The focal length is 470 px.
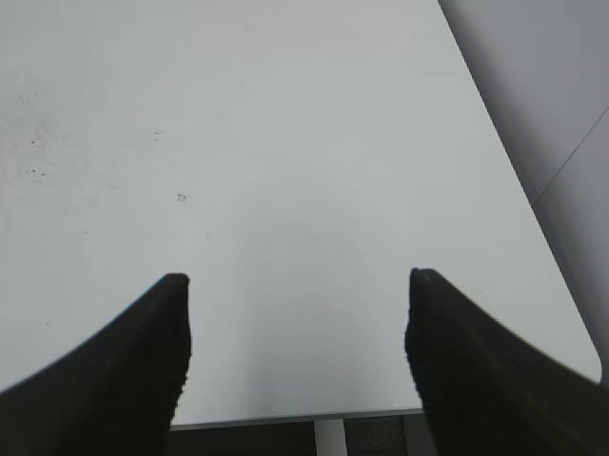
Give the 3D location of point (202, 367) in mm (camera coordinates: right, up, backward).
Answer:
(-71, -107, -320)

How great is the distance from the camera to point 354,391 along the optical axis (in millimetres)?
319

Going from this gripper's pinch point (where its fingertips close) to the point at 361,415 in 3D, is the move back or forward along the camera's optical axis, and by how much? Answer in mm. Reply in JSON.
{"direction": "forward", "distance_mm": 194}

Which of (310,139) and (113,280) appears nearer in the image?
(113,280)

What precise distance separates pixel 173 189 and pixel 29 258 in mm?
120

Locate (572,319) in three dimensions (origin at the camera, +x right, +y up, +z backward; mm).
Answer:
(205, -84, -364)

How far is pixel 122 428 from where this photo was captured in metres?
0.077

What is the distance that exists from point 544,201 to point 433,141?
0.133m

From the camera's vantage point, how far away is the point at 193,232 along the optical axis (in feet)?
1.256

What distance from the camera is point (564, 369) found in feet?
0.251

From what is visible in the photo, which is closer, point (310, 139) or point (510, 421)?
point (510, 421)

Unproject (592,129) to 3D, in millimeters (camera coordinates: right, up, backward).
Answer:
(254, 72, -418)

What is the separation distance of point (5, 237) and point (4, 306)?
6.1 centimetres

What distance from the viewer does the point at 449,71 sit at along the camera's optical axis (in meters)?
0.534

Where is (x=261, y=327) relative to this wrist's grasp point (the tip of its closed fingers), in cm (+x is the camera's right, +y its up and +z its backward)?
(-3.2, -6.0, -21.9)

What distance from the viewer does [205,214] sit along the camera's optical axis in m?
0.394

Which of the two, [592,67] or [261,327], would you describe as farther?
[592,67]

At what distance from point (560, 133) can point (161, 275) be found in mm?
392

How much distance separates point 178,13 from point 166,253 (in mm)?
333

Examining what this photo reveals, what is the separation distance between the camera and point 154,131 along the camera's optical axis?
1.458 ft

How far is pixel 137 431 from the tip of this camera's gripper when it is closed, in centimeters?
4.9

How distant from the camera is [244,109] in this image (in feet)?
1.550

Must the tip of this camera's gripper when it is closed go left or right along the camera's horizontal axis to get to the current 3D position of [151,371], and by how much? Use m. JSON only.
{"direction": "left", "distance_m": 0.029}

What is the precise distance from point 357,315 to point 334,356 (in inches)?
1.42

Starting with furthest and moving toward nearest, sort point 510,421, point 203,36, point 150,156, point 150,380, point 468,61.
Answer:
1. point 468,61
2. point 203,36
3. point 150,156
4. point 150,380
5. point 510,421

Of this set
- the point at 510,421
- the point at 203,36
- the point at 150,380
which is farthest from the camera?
the point at 203,36

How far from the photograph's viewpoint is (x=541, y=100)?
0.481 meters
